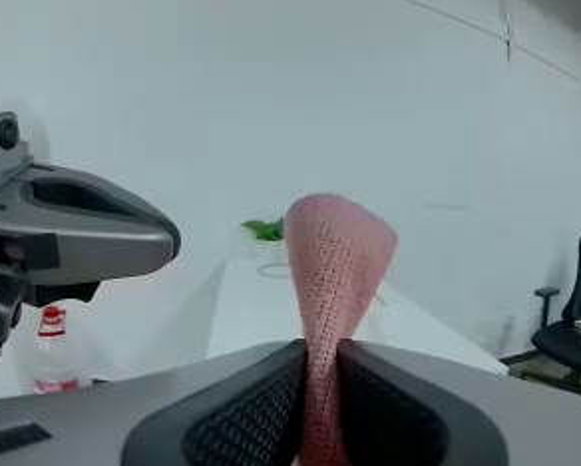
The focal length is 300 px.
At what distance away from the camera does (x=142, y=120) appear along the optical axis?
1.177 metres

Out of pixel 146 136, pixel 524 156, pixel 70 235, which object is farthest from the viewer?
pixel 524 156

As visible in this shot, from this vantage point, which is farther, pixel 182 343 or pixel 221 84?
pixel 182 343

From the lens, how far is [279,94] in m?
1.252

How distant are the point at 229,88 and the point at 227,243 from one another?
26.58 inches

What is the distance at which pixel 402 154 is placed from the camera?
1389 mm

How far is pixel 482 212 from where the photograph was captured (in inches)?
59.98

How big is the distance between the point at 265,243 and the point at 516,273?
64.45 inches

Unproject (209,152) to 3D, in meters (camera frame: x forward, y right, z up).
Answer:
(1.249, -0.349, 0.336)

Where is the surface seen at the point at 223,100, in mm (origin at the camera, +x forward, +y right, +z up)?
(1219, -300, 562)

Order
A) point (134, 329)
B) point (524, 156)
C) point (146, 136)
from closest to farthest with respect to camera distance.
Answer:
point (146, 136)
point (134, 329)
point (524, 156)

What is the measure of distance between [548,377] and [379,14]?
7.755 ft

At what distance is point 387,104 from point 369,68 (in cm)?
20.0

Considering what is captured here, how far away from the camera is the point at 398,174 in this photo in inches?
55.19

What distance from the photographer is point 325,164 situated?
4.396 ft

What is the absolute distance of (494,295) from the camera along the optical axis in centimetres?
165.0

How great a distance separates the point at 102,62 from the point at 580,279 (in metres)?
2.880

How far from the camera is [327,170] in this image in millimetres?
1347

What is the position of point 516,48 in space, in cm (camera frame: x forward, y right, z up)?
(139.3, 145.5, 117.8)

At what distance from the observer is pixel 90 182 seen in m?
0.173

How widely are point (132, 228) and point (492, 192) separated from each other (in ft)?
6.130

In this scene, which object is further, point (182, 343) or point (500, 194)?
point (500, 194)
